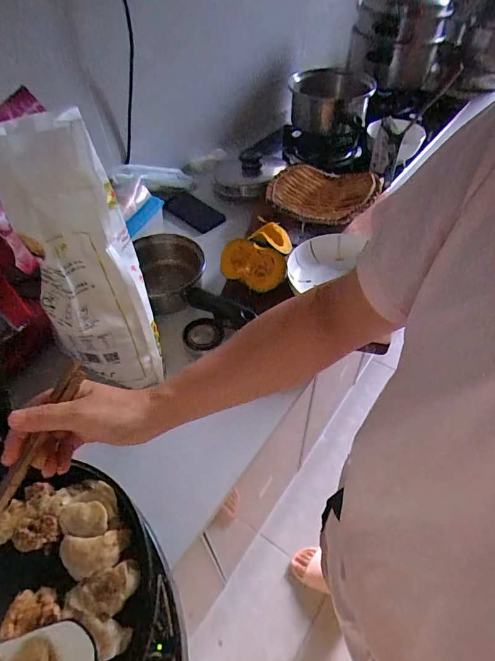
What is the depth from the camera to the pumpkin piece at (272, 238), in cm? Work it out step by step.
Edges: (252, 233), (291, 251)
Real size across the line of sight ≈ 8.0 cm
Size in pixels = √((291 - 252)² + (251 - 233)²) = 43 px
Focal length ≈ 400 px
Depth = focal length × real size / size in pixels = 400 × 8.0 / 43 = 74.4 cm
